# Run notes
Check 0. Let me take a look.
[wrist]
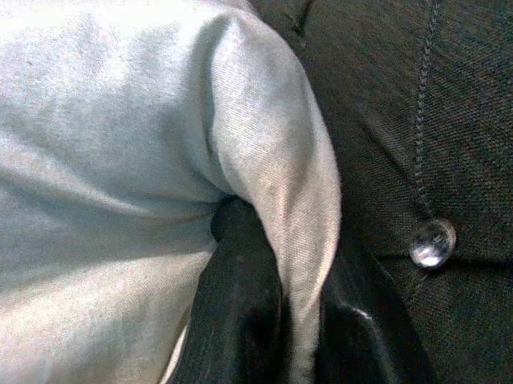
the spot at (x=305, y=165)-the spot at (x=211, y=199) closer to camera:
The spot at (x=305, y=165)
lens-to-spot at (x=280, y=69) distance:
69 mm
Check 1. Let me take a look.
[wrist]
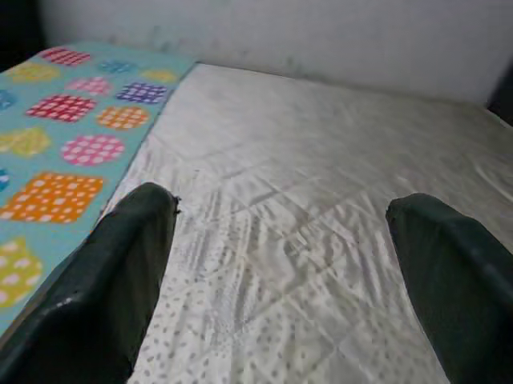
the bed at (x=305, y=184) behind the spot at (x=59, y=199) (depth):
139 mm
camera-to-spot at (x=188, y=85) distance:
1047 mm
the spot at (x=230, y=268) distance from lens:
499 mm
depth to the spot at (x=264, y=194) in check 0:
68 mm
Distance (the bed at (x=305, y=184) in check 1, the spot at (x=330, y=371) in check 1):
387 mm
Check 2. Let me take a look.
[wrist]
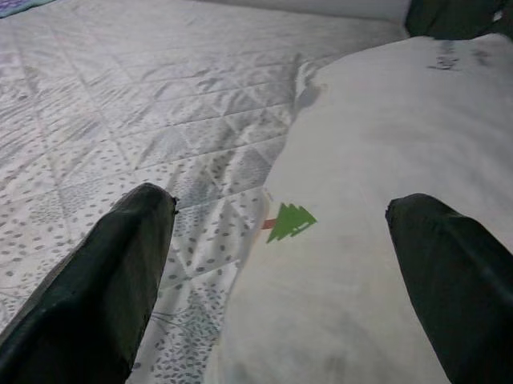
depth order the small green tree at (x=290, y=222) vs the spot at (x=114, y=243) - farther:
The small green tree at (x=290, y=222)
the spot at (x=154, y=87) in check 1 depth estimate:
988 mm
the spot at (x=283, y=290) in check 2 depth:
217 mm
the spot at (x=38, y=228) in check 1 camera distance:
507 mm
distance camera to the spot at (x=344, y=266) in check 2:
204 mm
